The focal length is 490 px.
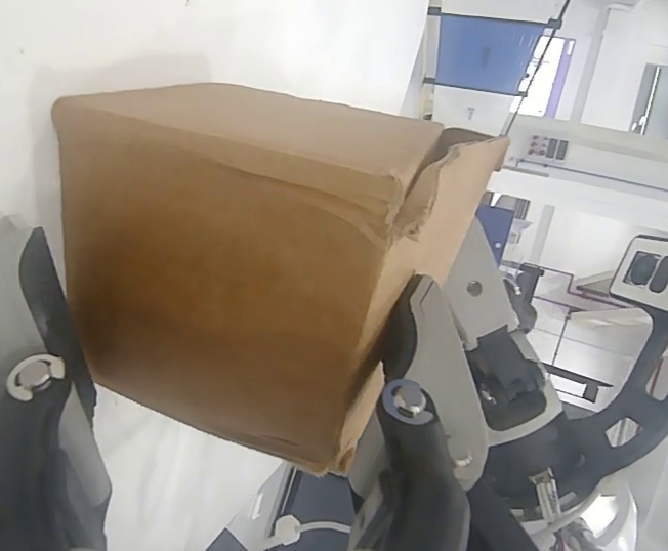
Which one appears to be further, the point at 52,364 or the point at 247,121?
the point at 247,121

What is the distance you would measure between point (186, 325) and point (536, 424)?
0.172 m

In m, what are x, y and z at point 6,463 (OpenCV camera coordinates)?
(-0.050, 0.029, 0.066)

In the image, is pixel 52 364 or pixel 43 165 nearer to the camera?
pixel 52 364

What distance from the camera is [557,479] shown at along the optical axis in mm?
239

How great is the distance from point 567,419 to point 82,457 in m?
0.223

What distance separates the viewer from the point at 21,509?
0.062 m

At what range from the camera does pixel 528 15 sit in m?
4.206

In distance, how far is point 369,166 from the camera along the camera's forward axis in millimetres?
95

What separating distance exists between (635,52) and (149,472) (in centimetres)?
694.3

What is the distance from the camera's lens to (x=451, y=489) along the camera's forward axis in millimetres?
82

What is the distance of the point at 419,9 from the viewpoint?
1.891ft

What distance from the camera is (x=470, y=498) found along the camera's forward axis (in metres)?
0.090

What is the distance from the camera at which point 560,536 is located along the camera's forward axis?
228mm

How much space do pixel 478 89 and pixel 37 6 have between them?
18.988 feet

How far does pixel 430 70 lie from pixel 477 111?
80.8 cm

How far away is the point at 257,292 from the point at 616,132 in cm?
628.1

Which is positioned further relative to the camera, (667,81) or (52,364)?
(667,81)

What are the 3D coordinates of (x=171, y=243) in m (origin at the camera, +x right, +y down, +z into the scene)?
(-0.035, -0.007, 0.103)

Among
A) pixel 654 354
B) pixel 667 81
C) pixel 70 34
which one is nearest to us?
pixel 70 34

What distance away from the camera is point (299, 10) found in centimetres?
23.2

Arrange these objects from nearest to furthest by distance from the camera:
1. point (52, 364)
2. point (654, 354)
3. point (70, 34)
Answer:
point (52, 364) < point (70, 34) < point (654, 354)

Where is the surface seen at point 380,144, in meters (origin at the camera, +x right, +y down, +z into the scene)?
(0.010, -0.029, 0.114)
